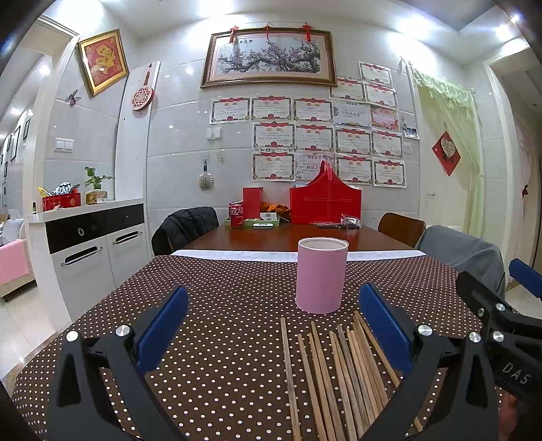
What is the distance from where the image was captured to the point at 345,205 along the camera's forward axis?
1123 millimetres

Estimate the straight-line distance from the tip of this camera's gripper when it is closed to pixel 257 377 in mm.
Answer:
135

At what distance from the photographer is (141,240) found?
1.312m

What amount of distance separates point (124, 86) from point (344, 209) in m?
2.026

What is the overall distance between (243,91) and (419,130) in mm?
1355

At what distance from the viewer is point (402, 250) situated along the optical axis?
622 mm

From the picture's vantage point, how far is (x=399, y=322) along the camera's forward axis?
7.0 centimetres

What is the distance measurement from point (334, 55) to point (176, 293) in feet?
5.644

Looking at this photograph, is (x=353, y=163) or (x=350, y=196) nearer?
(x=350, y=196)

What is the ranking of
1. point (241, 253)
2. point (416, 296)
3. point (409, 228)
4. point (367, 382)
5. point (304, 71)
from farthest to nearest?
point (304, 71)
point (409, 228)
point (241, 253)
point (416, 296)
point (367, 382)

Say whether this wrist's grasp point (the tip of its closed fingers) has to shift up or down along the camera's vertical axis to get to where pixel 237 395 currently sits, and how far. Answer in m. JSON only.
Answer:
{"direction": "down", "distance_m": 0.130}

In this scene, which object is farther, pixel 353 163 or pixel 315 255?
pixel 353 163

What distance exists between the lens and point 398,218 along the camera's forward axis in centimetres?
101.8

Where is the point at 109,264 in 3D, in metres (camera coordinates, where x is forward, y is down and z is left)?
(0.954, 0.223, 0.976)

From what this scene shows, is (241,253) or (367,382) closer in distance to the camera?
(367,382)

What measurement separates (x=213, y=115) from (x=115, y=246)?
1072 mm

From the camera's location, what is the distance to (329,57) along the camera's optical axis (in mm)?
1111

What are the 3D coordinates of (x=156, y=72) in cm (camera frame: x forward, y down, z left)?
(114.7, -126.0, 94.4)

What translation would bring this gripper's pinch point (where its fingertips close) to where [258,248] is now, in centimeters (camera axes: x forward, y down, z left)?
(53.2, 3.3, 4.5)

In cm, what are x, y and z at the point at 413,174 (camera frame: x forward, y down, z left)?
(126.1, -39.0, -104.3)

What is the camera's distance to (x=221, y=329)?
26.2 centimetres

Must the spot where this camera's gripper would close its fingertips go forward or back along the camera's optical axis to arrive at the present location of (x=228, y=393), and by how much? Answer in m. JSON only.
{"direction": "forward", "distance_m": 0.025}

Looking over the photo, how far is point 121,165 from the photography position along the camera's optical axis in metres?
1.285

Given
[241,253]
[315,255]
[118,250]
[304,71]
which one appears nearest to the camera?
[315,255]

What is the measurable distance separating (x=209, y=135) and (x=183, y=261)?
1.059 meters

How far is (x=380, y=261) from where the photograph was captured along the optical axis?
52.4 centimetres

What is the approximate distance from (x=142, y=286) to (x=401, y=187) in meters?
1.568
